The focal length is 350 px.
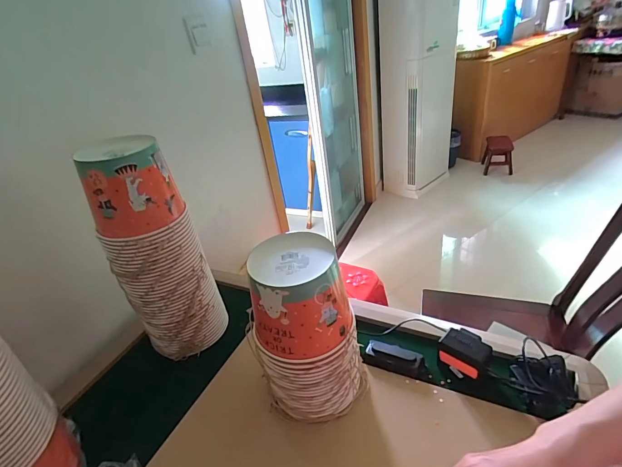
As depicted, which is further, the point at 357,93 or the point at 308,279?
the point at 357,93

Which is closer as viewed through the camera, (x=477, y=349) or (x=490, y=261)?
(x=477, y=349)

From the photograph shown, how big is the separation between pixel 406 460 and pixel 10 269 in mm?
823

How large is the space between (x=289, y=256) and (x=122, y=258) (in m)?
0.314

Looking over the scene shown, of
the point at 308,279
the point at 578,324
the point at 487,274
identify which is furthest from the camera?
the point at 487,274

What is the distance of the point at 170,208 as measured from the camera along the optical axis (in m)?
0.624

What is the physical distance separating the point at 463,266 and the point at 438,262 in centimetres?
21.3

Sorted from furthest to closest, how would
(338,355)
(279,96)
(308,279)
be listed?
(279,96)
(338,355)
(308,279)

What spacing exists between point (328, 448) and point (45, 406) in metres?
0.423

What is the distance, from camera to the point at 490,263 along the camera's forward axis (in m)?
2.239

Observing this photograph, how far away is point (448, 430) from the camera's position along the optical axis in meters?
0.556

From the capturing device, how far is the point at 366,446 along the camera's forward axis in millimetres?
554

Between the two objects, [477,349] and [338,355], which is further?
[477,349]

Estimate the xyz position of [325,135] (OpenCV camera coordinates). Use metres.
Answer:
(0.083, -0.568, 2.045)

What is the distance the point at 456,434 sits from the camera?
0.550 metres

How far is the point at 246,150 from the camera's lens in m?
1.307

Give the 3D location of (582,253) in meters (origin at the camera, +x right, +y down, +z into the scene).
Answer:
(1.663, 0.121, 2.165)

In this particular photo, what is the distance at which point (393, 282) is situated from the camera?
6.886 feet

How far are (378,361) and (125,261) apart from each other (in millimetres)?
496

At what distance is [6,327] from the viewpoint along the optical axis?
0.713 meters

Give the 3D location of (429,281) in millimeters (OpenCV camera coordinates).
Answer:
(710, 287, 2123)

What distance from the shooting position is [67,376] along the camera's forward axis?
74.5cm

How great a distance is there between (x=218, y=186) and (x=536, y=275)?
199.0 cm
